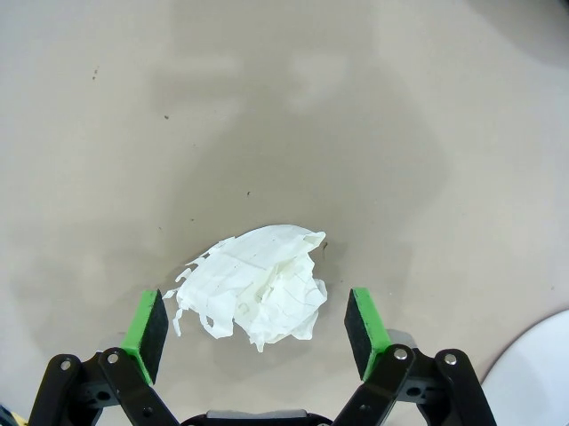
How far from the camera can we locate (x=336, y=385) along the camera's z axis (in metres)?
0.196

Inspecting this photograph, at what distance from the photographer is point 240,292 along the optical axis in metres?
0.115

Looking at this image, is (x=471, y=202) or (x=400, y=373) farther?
(x=471, y=202)

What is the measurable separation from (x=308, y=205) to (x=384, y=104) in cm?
5.3

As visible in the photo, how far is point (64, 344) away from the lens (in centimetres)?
16.7

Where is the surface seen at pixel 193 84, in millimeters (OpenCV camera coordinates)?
(-34, -51, 111)

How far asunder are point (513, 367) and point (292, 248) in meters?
0.219

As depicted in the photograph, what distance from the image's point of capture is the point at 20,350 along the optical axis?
0.557 ft

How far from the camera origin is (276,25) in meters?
0.104

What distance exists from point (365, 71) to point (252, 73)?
0.143 feet

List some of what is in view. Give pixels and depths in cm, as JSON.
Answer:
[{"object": "crumpled paper", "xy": [253, 287], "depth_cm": 11.6}, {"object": "tan table", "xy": [373, 133], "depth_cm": 12.5}]

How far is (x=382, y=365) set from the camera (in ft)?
0.294

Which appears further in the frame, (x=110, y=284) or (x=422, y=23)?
(x=110, y=284)

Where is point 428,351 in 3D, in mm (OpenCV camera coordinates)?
(95, 87, 189)

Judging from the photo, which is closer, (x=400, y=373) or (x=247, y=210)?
(x=400, y=373)

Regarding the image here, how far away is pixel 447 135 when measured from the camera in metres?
0.127

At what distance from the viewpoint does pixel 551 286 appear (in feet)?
0.591

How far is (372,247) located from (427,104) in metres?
0.070
